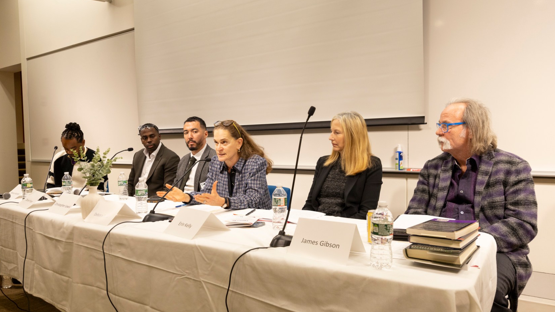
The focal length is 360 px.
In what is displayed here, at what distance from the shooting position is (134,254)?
4.95ft

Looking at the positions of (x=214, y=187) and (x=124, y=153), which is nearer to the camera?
(x=214, y=187)

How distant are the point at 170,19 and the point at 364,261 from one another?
4.13 metres

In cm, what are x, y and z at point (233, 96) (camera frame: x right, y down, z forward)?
(-48, -64, 390)

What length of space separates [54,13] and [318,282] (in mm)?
6642

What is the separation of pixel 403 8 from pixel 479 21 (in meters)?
0.56

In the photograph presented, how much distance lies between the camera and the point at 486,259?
1.09m

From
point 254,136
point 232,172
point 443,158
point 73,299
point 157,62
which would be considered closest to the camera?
point 73,299

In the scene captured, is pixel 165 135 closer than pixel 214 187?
No

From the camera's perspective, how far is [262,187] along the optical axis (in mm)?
2265

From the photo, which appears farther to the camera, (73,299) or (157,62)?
(157,62)

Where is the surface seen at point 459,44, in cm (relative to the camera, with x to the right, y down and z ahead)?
(139, -85, 275)

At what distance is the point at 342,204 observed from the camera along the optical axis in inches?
94.7

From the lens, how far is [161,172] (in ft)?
11.4

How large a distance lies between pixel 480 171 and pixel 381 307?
1193mm

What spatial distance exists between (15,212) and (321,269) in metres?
2.09

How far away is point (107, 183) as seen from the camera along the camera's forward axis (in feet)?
13.1

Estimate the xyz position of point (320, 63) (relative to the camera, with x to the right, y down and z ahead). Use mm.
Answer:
(397, -848, 3294)

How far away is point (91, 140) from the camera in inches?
215

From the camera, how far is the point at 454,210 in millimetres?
1867

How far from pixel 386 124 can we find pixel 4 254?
9.44 ft

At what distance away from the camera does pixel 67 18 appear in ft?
18.5

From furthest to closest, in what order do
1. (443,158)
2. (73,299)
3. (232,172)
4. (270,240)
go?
1. (232,172)
2. (443,158)
3. (73,299)
4. (270,240)
